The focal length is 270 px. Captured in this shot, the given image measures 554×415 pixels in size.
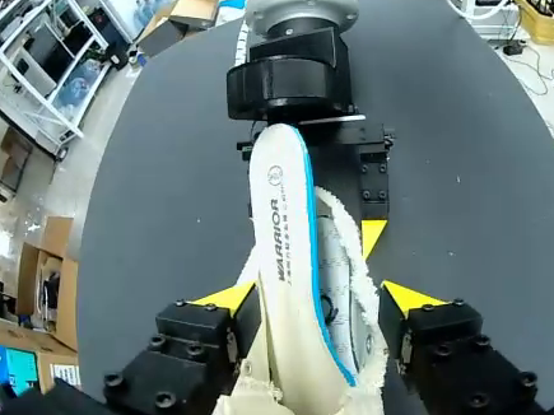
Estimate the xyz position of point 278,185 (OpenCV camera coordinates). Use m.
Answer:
(0.001, -0.012, 0.145)

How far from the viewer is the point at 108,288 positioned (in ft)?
1.03

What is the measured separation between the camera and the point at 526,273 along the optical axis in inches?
6.09

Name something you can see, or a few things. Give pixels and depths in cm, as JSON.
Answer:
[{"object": "insole", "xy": [287, 234], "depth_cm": 14.0}]

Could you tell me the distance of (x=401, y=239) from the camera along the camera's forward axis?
8.33 inches

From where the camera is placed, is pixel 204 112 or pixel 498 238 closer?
pixel 498 238

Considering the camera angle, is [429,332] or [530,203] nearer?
[429,332]

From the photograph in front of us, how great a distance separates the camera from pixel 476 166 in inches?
8.08

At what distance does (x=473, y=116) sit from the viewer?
0.731ft

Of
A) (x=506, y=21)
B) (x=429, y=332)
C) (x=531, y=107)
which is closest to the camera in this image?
(x=429, y=332)

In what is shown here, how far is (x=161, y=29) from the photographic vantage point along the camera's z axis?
3.143 feet

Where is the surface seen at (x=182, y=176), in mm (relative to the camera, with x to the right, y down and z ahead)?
(-121, -38, 328)

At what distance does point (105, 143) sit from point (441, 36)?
2.44 m

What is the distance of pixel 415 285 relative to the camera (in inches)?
7.63

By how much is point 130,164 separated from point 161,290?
0.716ft

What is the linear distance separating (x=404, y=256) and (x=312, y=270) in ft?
0.38

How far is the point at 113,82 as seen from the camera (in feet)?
8.11

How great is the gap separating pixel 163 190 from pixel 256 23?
236 mm
